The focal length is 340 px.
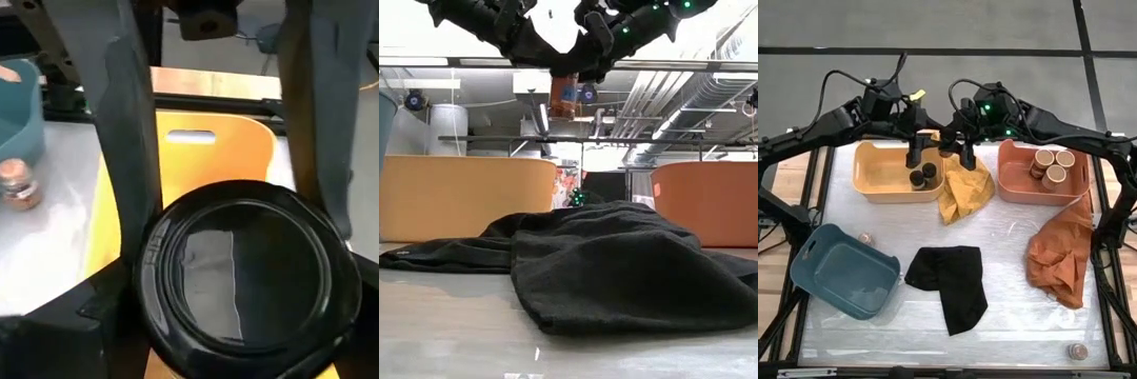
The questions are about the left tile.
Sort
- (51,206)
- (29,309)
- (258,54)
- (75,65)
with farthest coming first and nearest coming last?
(258,54) > (51,206) > (29,309) > (75,65)

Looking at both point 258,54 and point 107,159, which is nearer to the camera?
point 107,159

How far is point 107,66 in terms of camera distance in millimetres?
82

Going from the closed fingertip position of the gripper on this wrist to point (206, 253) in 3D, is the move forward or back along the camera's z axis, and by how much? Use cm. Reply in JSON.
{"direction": "back", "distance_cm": 3.4}

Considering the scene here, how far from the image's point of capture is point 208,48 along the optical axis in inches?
98.28

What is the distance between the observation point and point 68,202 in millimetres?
462

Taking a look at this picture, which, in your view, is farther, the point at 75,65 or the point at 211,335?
the point at 75,65

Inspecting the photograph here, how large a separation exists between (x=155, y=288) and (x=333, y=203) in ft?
0.153

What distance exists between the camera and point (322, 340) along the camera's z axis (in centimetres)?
6.1

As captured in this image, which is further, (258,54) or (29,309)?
(258,54)

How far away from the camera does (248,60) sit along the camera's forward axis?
2.449 m

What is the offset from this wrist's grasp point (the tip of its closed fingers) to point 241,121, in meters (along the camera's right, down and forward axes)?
(0.045, -0.098, 0.288)

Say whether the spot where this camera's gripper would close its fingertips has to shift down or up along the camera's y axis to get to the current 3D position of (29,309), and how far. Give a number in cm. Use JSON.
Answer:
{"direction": "down", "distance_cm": 10.7}

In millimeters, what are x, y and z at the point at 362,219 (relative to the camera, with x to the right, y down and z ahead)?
(820, 142, 1575)

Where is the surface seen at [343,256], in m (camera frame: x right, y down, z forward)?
(0.033, 0.014, 0.072)

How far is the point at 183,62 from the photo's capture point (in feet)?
7.659

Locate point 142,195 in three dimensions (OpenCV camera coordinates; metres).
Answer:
(-0.011, 0.001, 0.084)

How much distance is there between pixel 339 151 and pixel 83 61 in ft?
0.214

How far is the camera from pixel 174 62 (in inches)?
91.49

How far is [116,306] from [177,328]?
12 mm

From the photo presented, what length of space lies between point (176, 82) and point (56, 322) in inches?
25.96

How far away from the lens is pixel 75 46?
82mm

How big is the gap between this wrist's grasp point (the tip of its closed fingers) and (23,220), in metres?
0.398

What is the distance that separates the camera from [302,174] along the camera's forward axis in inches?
3.66

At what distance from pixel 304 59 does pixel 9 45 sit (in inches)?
4.15

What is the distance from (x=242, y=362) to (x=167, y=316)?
0.016 m

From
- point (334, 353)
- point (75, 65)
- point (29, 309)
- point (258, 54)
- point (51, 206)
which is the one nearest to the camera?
point (334, 353)
